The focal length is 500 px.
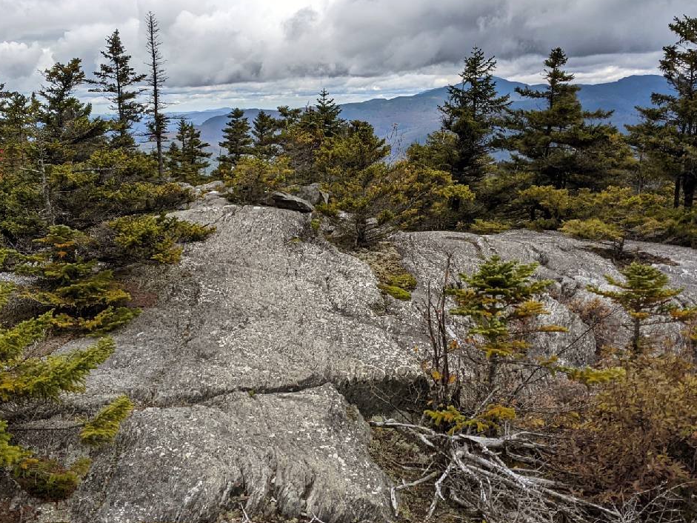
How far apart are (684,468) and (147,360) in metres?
8.87

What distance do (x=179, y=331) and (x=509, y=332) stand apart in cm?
670

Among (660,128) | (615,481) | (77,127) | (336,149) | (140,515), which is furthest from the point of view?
(660,128)

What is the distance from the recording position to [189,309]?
11.5 meters

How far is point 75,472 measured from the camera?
21.2ft

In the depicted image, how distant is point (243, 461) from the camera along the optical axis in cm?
706

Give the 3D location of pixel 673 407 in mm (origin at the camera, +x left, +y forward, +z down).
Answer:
(-4447, 7357, 2032)

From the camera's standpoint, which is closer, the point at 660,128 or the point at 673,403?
the point at 673,403

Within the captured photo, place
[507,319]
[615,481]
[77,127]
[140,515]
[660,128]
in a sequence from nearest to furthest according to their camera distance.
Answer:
[140,515]
[615,481]
[507,319]
[77,127]
[660,128]

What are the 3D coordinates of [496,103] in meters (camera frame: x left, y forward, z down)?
(-7.68, 27.85, -8.34)

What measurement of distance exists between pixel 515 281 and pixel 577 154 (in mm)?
21928

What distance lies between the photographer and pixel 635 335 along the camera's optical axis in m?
11.0

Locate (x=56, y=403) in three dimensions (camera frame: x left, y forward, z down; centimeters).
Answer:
(471, 752, 229)

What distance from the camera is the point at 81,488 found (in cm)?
637

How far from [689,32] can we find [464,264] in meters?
18.0

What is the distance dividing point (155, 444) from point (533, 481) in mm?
5643

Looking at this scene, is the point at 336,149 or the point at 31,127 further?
the point at 336,149

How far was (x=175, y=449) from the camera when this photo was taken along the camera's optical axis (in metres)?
6.92

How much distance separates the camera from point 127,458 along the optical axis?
673cm

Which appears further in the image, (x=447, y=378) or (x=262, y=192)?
(x=262, y=192)

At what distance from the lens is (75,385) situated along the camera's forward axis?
7.30 metres

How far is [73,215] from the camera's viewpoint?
37.5 ft

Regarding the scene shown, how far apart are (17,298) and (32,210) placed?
2.30 m
